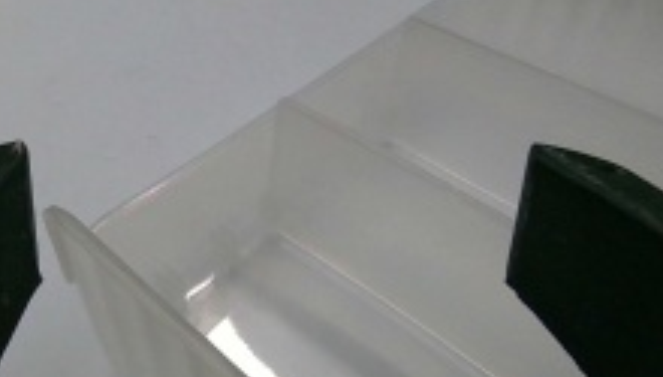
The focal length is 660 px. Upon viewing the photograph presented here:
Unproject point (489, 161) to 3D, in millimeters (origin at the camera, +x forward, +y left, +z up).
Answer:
(266, -59, 11)

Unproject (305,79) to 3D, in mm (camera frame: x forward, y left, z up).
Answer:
(325, 13, 54)

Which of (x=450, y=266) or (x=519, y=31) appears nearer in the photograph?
(x=450, y=266)

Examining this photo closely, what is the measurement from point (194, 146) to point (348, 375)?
122 millimetres

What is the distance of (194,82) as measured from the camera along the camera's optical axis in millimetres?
314

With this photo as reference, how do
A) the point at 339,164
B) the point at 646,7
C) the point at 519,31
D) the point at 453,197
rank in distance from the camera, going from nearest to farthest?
1. the point at 453,197
2. the point at 339,164
3. the point at 646,7
4. the point at 519,31

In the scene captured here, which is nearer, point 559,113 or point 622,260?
point 622,260

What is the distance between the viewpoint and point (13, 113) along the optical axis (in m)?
0.28

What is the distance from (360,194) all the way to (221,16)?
7.61 inches

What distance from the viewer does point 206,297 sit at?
225 mm

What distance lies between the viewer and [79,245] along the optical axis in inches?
5.18

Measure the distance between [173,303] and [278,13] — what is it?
0.21 m

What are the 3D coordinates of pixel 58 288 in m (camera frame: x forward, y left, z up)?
(0.220, 0.096, -0.035)

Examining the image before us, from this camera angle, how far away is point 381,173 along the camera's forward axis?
199 millimetres

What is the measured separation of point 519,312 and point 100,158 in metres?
0.17

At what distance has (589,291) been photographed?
9.2 centimetres

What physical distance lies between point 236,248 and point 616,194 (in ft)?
0.54

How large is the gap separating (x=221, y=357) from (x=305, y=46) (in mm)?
253

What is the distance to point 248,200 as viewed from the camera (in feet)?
0.75

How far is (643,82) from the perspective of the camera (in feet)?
0.90

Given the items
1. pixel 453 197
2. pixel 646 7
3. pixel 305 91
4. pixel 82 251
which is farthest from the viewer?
pixel 646 7

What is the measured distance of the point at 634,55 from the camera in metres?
0.27

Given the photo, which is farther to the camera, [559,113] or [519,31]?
[519,31]
